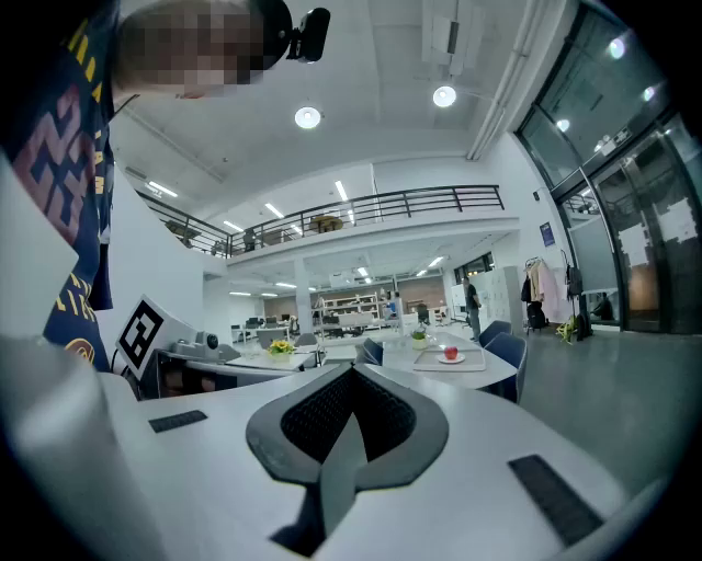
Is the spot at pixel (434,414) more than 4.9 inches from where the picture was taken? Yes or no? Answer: no
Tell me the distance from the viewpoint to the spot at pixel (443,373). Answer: 21.4 inches
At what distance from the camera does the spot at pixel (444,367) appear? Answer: 22.8 inches
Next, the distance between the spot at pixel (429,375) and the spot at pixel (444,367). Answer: 3.1 inches
